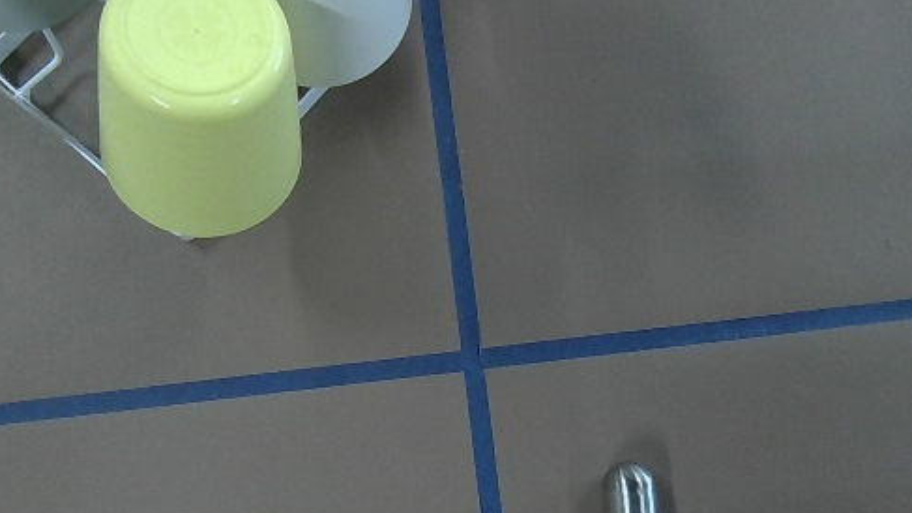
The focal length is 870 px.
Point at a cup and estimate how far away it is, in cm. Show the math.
Position in the image: (199, 130)
Endpoints: (100, 96), (296, 96)
Span in the image = 296 - 100 = 196 px
Actual span ≈ 6.1 cm
Depth = focal length × actual span / span in the image = 870 × 6.1 / 196 = 27.1 cm
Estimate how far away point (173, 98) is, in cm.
26.0
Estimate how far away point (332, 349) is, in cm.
41.1
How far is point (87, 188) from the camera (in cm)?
41.8
